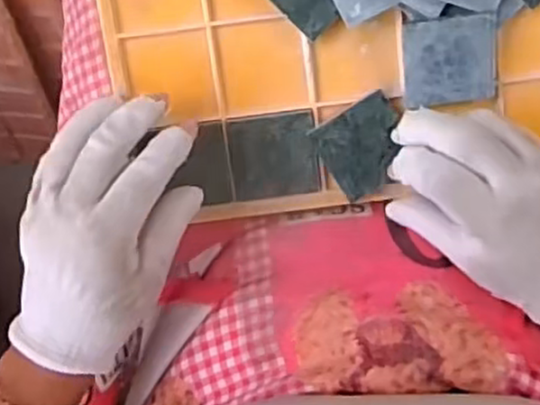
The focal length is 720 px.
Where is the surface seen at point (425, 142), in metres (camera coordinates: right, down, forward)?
(0.080, -0.031, 0.370)

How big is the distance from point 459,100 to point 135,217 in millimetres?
184

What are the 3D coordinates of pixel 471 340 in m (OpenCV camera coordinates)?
(0.101, 0.069, 0.369)

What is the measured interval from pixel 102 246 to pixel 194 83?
111mm

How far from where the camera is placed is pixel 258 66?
15.89 inches

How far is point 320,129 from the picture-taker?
15.80 inches

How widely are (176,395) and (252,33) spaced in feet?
0.677

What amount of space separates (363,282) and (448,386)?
67mm

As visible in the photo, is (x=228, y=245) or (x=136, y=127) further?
(x=228, y=245)

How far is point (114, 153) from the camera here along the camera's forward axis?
14.28 inches

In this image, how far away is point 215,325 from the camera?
1.345ft

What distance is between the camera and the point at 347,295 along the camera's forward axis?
15.22 inches

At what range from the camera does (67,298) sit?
0.356 meters

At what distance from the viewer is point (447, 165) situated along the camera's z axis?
0.357 m

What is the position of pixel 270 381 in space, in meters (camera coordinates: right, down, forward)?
(0.001, 0.096, 0.396)

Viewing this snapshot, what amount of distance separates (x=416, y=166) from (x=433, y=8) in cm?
8.4

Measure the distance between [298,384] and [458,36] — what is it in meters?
0.197

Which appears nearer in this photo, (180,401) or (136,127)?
(136,127)

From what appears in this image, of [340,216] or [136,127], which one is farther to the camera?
[340,216]

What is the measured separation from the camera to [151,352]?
1.410 feet

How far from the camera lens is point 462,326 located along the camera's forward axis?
1.213ft
